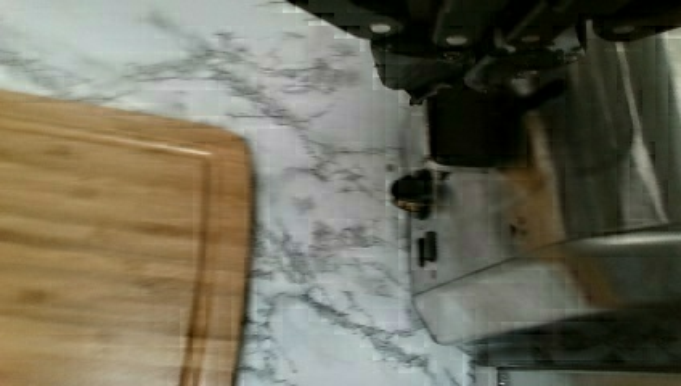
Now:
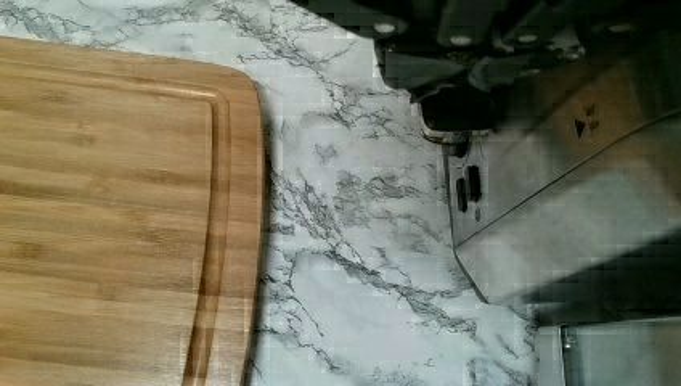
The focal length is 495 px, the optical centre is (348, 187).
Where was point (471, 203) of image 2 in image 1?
[427, 262]
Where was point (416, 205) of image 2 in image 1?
[381, 253]
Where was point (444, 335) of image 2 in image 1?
[400, 370]
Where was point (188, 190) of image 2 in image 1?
[180, 241]
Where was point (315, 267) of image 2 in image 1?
[290, 310]
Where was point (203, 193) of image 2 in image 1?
[193, 244]
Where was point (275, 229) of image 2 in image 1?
[255, 274]
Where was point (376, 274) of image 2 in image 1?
[344, 315]
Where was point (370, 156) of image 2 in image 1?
[342, 209]
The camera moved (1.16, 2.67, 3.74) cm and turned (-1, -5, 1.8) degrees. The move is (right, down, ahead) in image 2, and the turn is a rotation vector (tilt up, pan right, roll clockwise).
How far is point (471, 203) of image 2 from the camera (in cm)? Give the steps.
Same point in image 1: (427, 262)
Lens distortion: small
Without the rotation = (427, 262) rotated by (1, 5, -1.8) degrees = (474, 251)
Parallax in y = 251 - 203 = 48 px
Pixels from centre = 251 - 187 = 64 px
Depth = (focal length * move down - pixels from centre * move ahead) / parallax = (495 * 2.67 - 64 * 3.74) / 48 = (1321.65 - 239.36) / 48 = 1082.29 / 48 = 22.5 cm
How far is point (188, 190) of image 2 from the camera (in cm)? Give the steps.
Same point in image 1: (180, 241)
Lens distortion: small
Without the rotation = (180, 241) rotated by (1, 5, -1.8) degrees = (229, 235)
Parallax in y = 235 - 190 = 45 px
Pixels from centre = 235 - 187 = 48 px
Depth = (focal length * move down - pixels from centre * move ahead) / parallax = (495 * 2.67 - 48 * 3.74) / 45 = (1321.65 - 179.52) / 45 = 1142.13 / 45 = 25.4 cm
